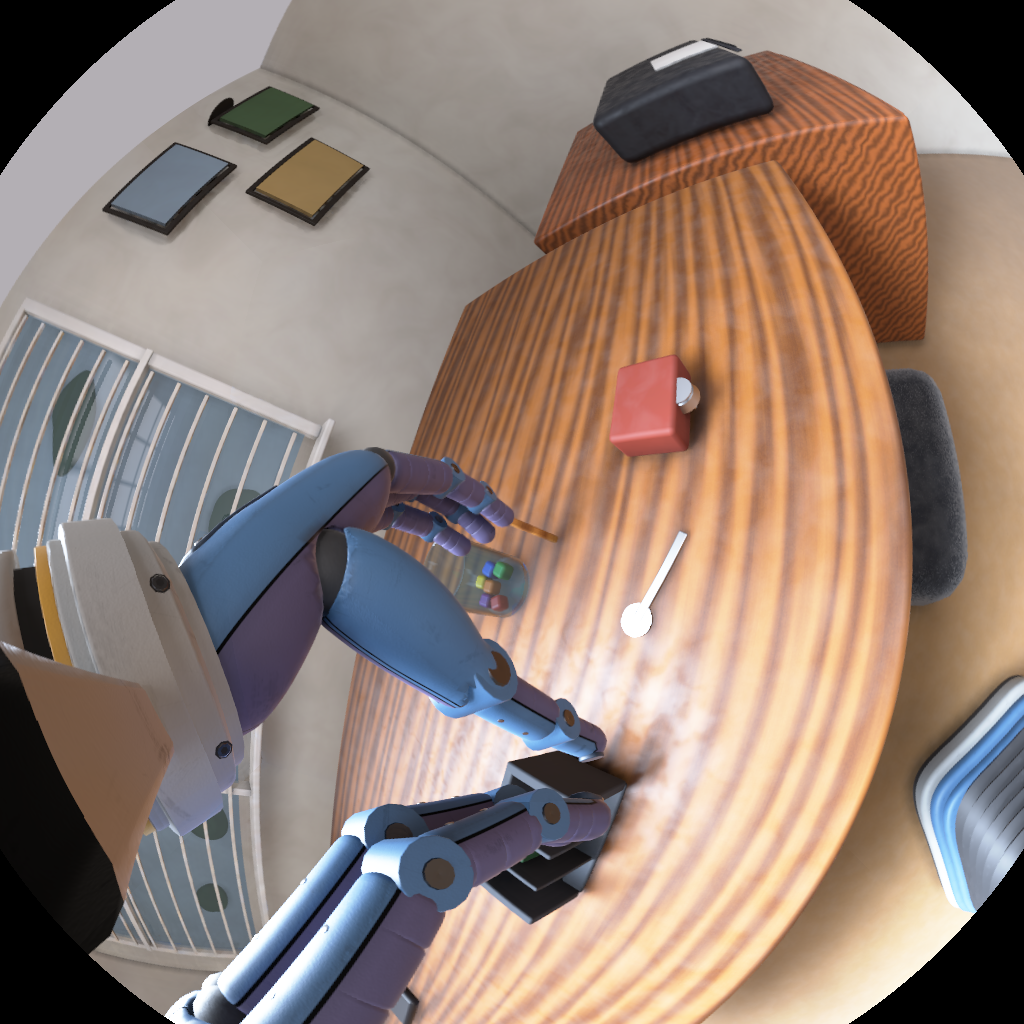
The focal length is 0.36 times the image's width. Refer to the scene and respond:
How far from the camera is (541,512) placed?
548mm

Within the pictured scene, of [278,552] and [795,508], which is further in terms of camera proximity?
[795,508]

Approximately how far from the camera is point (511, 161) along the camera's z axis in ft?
5.07

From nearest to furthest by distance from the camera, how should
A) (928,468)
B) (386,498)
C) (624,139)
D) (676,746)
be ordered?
(386,498) → (676,746) → (928,468) → (624,139)

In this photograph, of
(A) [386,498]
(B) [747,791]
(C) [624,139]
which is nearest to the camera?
(A) [386,498]

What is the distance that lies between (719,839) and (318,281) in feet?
6.43

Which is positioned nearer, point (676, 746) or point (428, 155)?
point (676, 746)

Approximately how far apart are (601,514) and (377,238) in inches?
71.44

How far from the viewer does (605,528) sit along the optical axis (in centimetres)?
45.6

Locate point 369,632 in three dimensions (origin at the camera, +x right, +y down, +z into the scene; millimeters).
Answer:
(-34, 28, 80)

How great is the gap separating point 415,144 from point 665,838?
3.01m

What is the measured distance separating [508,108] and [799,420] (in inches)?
91.92

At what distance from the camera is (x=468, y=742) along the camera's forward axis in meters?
0.50

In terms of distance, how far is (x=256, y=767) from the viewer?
0.88m

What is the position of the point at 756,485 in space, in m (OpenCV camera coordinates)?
(0.255, -0.028, 0.327)

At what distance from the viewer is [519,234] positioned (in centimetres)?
204.1

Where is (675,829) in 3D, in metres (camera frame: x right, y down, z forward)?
(0.167, 0.325, 0.252)

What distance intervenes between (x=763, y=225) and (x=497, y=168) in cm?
216.1

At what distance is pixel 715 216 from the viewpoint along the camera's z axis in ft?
1.47

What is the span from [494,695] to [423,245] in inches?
83.78

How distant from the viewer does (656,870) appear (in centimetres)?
23.9

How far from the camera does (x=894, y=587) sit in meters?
0.19

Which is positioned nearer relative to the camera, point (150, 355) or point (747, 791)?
point (747, 791)
